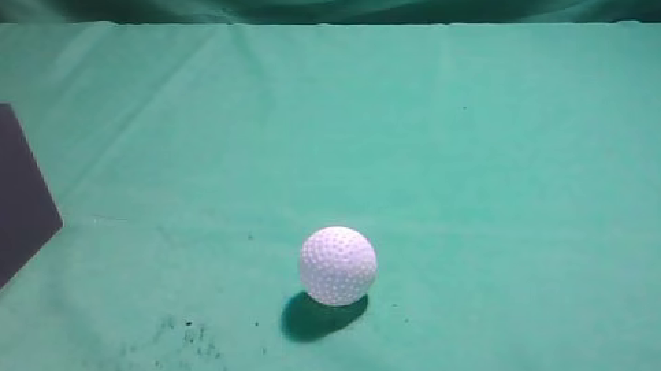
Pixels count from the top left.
the ball - width: 3.8 cm
the cube or the ball farther away: the cube
point-to-point distance the ball near (338, 266)–the cube near (4, 196): 19.3 cm
the green cloth depth (from camera): 39.2 cm
